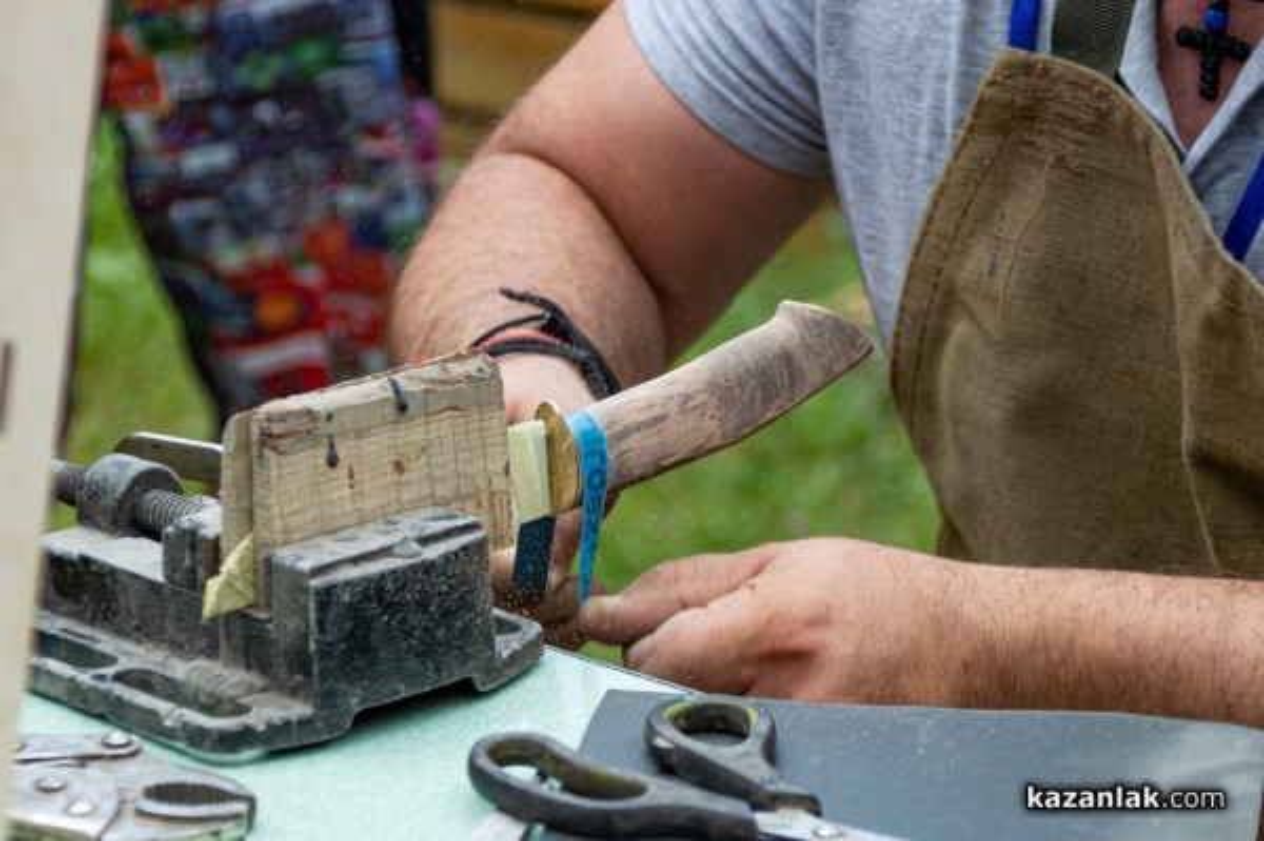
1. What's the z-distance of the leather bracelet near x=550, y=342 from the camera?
133.5 centimetres
